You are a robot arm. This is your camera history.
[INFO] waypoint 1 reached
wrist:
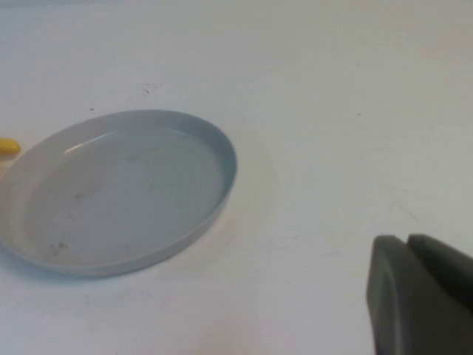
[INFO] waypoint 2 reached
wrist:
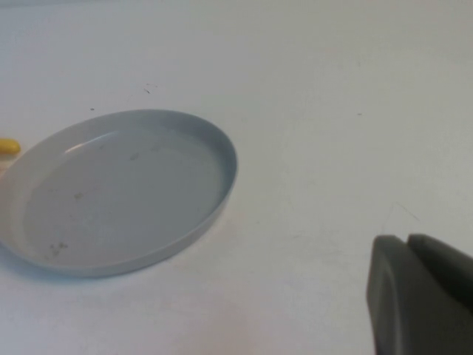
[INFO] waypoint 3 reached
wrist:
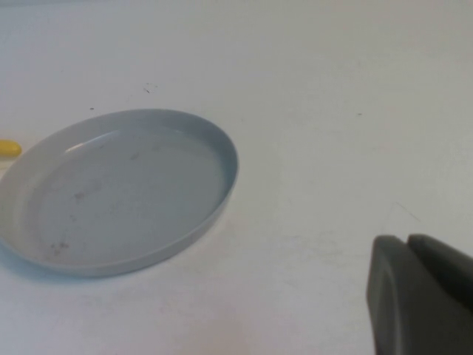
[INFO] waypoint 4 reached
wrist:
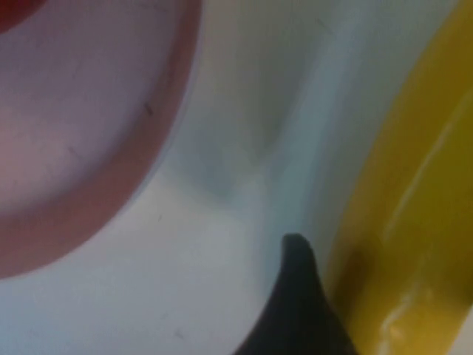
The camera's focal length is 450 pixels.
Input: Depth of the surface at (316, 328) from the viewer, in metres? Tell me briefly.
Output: Looks like 0.075 metres.
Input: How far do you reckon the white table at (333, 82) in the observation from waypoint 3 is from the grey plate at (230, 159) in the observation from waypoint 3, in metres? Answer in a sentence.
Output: The distance is about 0.179 metres.
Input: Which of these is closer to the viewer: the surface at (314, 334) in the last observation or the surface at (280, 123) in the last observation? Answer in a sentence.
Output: The surface at (314, 334) in the last observation is closer.
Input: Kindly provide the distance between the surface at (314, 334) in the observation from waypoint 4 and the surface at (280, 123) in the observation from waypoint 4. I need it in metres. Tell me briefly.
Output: Around 0.086 metres.
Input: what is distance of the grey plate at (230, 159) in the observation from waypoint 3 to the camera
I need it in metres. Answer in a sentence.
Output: The depth is 0.370 metres.
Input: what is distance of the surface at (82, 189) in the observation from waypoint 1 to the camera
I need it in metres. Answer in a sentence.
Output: It's roughly 0.369 metres from the lens.
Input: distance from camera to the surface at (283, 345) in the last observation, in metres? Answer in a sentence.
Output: The camera is 0.070 metres from the surface at (283, 345) in the last observation.
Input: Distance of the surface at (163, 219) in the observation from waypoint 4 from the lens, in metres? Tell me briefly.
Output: Depth: 0.168 metres.
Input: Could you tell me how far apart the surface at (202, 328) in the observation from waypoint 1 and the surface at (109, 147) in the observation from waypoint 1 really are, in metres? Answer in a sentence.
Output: The distance is about 0.211 metres.
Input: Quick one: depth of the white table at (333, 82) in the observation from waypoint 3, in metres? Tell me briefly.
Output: Somewhere near 0.482 metres.
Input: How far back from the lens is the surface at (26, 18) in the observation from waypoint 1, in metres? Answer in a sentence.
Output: It's roughly 0.751 metres from the lens.
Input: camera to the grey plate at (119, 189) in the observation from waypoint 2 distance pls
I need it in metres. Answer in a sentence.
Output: The depth is 0.366 metres.
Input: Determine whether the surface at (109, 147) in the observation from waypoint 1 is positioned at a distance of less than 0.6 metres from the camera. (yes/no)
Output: yes
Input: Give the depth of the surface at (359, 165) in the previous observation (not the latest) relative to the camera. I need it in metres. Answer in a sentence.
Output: I'd say 0.369 metres.
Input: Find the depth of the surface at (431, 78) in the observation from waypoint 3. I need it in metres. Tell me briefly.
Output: 0.467 metres or so.
